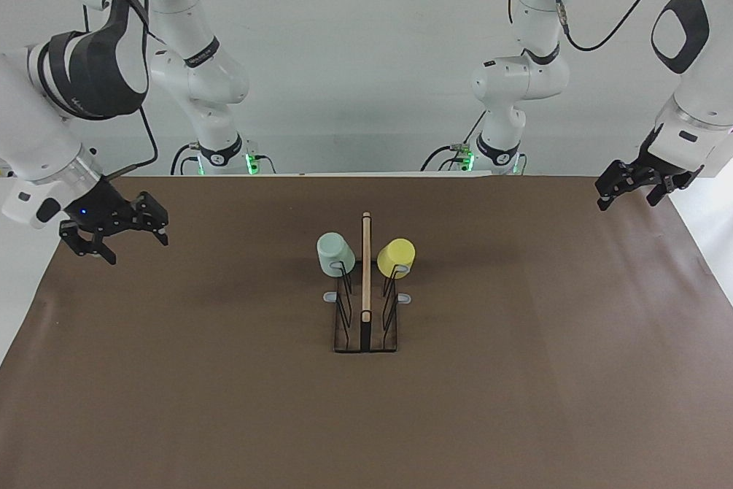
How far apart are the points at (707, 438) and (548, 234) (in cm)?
52.8
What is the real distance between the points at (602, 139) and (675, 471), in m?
1.541
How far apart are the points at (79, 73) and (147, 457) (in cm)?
64.6
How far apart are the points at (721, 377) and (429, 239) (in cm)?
68.0
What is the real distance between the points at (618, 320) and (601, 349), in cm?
9.3
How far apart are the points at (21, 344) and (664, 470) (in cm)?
128.9
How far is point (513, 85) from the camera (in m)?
1.115
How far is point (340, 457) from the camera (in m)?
0.824
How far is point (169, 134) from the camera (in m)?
1.851
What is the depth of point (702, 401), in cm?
89.8
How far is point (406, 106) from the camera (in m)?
1.799
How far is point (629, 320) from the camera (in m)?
0.999
